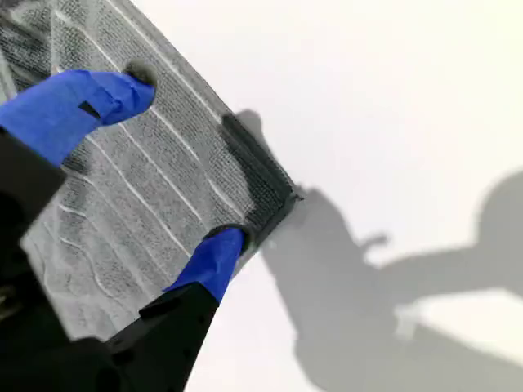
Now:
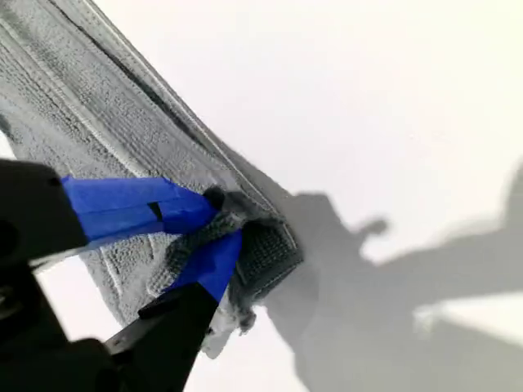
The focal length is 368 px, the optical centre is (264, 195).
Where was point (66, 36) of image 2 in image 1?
out of view
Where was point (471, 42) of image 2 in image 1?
[474, 71]
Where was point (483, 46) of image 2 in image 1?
[483, 76]
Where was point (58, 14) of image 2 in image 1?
out of view
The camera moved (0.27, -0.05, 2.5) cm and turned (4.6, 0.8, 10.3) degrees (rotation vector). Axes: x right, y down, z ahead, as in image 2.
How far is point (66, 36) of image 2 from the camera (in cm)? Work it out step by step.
In image 1: out of view, so can't triangulate
Depth ~ 17.5 cm
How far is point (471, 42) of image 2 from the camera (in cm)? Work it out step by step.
In image 1: (474, 71)
Lens distortion: small
Corrected for the turn = (474, 71) rotated by (-4.6, -0.8, -10.3) degrees = (440, 70)
Disparity in x = 440 - 471 = -31 px
Pixels from centre = 440 - 264 = 176 px
Depth = (focal length * move right - pixels from centre * move ahead) / disparity = (368 * 0.27 - 176 * 2.5) / (-31) = (99.36 - 440) / (-31) = -340.64 / (-31) = 11.0 cm
